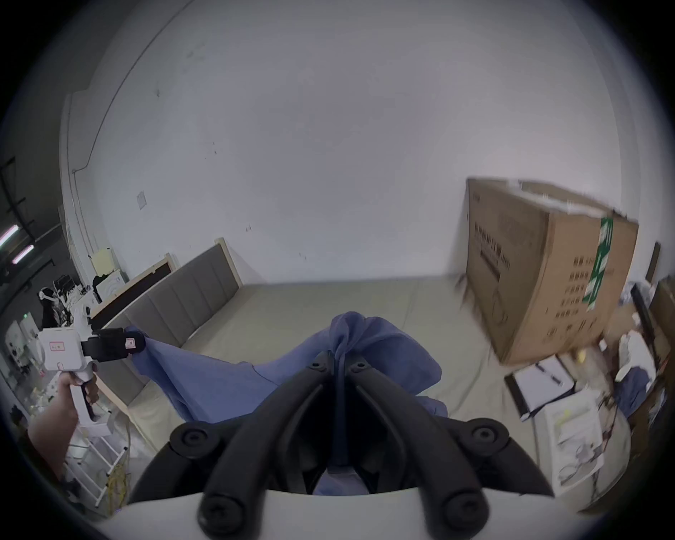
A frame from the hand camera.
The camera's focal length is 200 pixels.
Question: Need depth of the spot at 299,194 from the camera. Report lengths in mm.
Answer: About 1014mm.

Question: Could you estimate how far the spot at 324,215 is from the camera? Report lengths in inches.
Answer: Close to 40.9in.

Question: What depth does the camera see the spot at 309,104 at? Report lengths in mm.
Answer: Its depth is about 764mm.

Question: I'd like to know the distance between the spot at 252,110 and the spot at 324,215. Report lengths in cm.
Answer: Around 73.0cm, point to point.

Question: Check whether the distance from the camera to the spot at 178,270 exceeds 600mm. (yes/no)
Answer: yes

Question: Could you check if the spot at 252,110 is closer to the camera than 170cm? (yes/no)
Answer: yes

